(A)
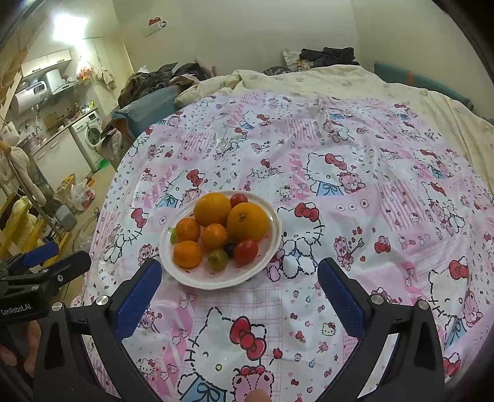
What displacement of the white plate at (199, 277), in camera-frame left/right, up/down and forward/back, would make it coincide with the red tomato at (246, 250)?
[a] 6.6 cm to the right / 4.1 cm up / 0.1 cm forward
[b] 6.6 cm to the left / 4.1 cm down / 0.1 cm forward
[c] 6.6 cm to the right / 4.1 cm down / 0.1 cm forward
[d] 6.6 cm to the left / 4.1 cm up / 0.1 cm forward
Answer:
a
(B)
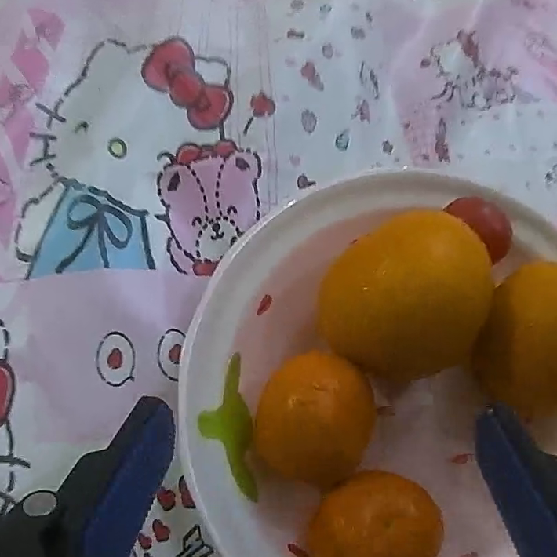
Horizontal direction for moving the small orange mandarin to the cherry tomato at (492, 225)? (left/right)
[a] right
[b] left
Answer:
a
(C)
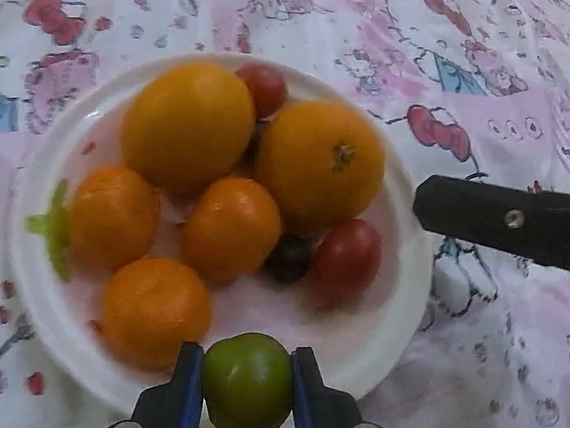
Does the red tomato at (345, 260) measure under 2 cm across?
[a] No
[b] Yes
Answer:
a
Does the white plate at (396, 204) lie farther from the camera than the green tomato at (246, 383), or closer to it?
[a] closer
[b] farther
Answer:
b
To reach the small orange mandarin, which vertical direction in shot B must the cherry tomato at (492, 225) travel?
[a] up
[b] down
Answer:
b
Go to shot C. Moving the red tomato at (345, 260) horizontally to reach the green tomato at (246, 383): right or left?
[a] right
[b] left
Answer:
b
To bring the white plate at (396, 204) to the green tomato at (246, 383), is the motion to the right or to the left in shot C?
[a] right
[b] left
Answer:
b
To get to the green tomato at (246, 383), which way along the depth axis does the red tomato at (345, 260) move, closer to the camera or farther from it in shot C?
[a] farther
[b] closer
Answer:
b
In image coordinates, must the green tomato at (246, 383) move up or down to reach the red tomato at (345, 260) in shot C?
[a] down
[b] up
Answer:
b
